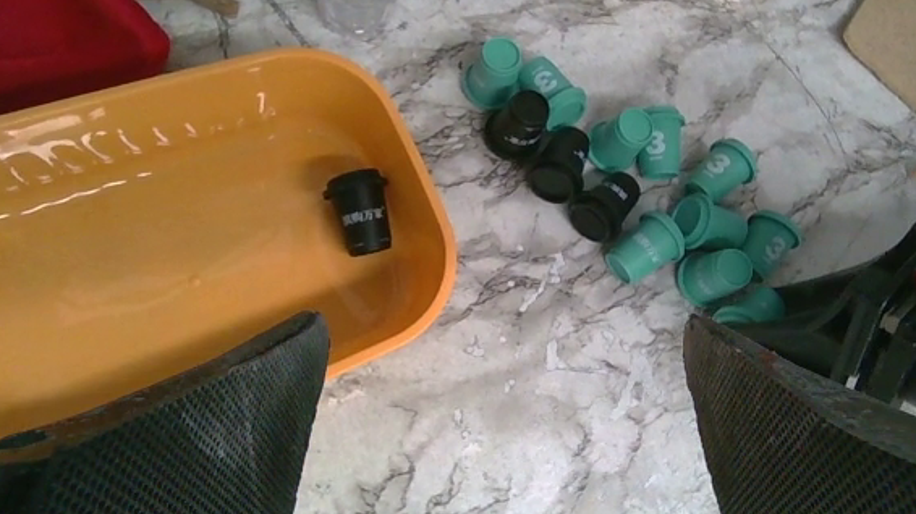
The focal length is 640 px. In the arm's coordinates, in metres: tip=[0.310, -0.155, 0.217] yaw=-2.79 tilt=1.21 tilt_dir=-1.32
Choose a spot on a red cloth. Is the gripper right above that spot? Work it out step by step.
Red cloth: at (73, 34)
Going straight down, the gripper lands at: (389, 401)
Offset right in the image ≈ -0.181 m
Offset up in the image ≈ 0.184 m
Image right, in the arm's axes = (cos(yaw), sin(yaw)) = (cos(-2.79), sin(-2.79)) = (-0.939, -0.344)
Image up, in the arm's axes = (-sin(yaw), cos(yaw)) = (0.344, -0.939)
Move = offset right × image right + offset up × image up = -0.181 × (-0.939, -0.344) + 0.184 × (0.344, -0.939) = (0.233, -0.111) m
New position = tip + move = (0.310, -0.155) + (0.233, -0.111) = (0.543, -0.266) m
Length of the move = √(0.233² + (-0.111)²) = 0.258 m
Lined up (within 0.02 m)? 0.258 ≥ 0.02, so no
